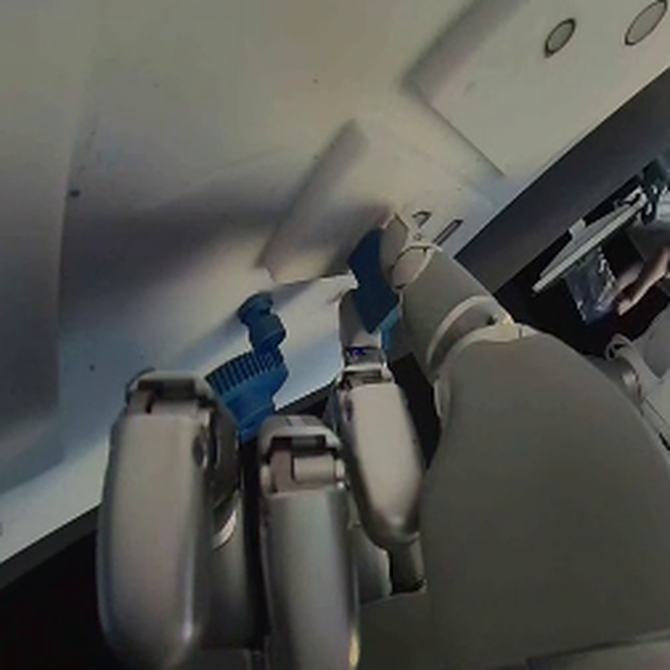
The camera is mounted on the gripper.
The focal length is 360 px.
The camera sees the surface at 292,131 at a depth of 8.5 cm.
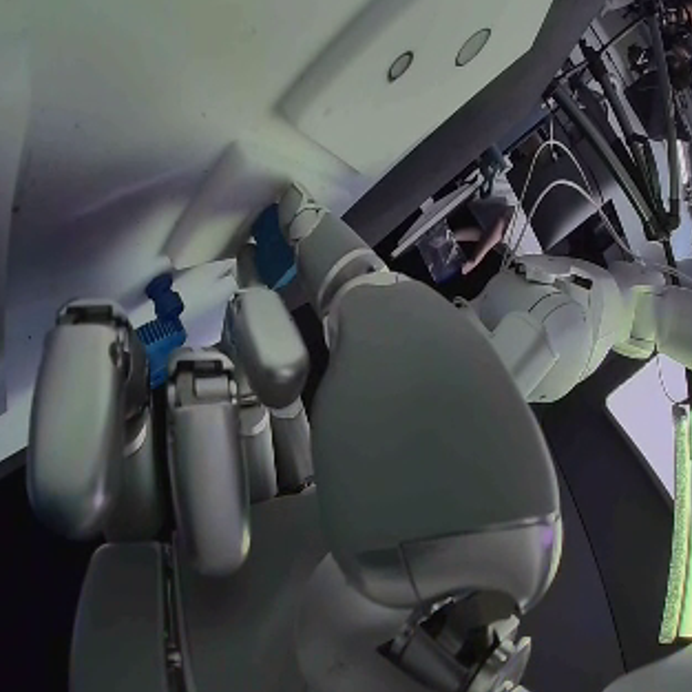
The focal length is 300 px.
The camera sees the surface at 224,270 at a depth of 17.1 cm.
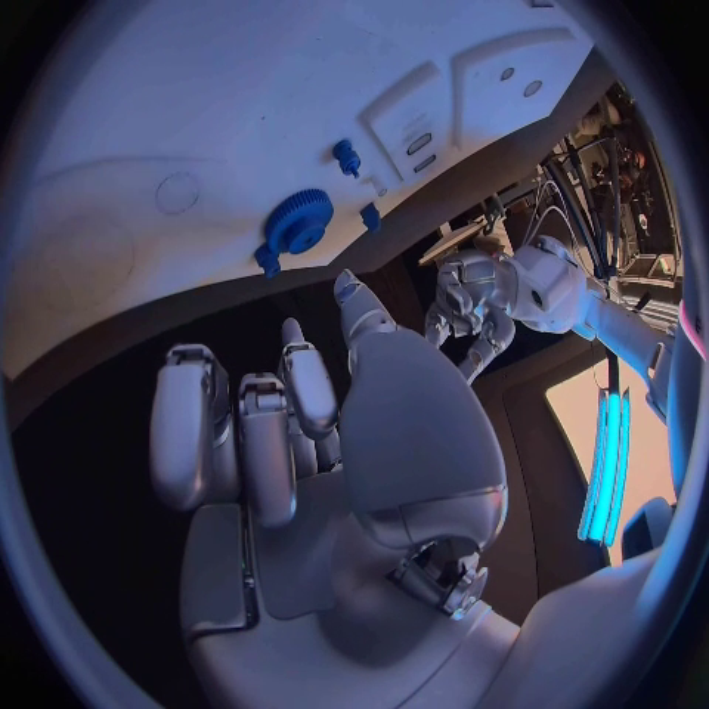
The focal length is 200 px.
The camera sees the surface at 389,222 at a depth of 30.0 cm.
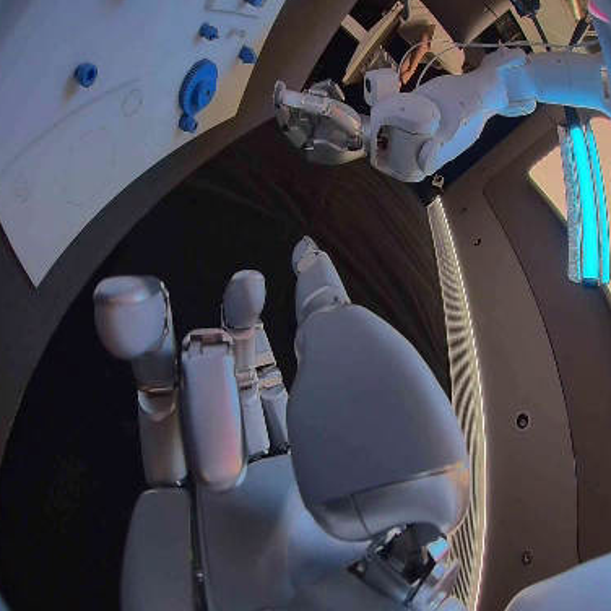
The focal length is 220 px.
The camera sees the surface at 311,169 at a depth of 132.4 cm.
